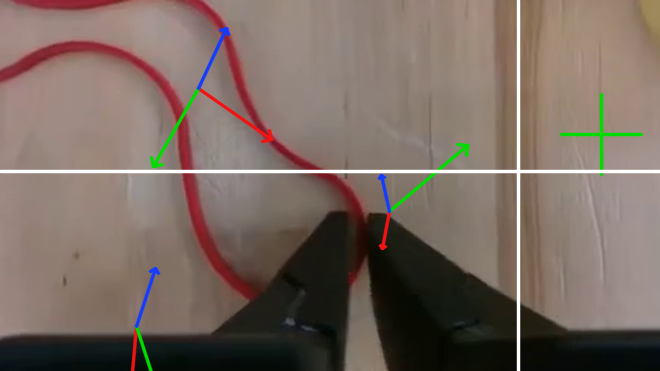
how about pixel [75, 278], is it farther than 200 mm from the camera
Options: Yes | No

No

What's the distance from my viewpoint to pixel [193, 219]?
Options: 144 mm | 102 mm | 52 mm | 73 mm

102 mm

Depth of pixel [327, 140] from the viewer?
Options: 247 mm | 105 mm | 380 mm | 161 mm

105 mm

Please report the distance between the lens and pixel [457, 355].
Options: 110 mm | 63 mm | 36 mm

63 mm

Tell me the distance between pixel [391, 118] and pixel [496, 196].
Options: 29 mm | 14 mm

29 mm

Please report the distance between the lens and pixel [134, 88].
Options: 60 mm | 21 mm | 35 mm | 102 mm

102 mm

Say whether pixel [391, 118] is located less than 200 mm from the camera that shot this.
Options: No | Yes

Yes

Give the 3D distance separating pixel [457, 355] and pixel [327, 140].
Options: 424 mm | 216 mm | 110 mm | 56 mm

56 mm

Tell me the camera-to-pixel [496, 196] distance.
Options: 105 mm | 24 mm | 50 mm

105 mm

